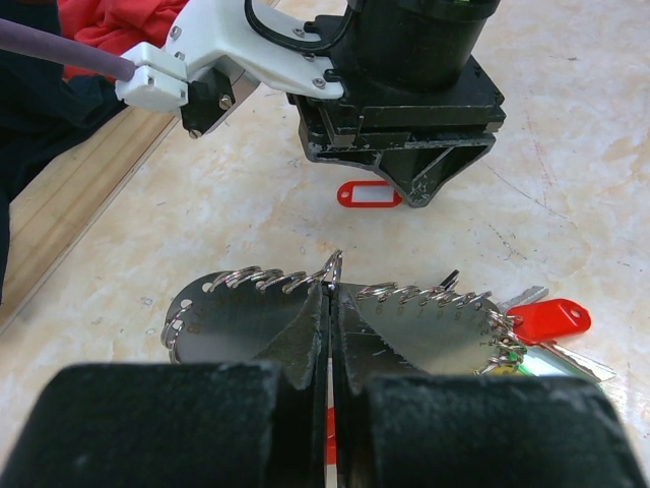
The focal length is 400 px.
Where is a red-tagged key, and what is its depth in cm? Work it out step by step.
Position in the image: (554, 319)
Edge pixels: (545, 301), (555, 339)
Apparent size = √((555 - 545)² + (339 - 301)²) = 39 px
True size ≈ 2.1 cm
Distance = focal length × true size / apparent size = 400 × 2.1 / 39 = 21.5 cm
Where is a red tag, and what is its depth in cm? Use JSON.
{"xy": [355, 193], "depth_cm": 28.9}
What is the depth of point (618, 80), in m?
0.303
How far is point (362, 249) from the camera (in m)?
0.266
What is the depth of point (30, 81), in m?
0.233
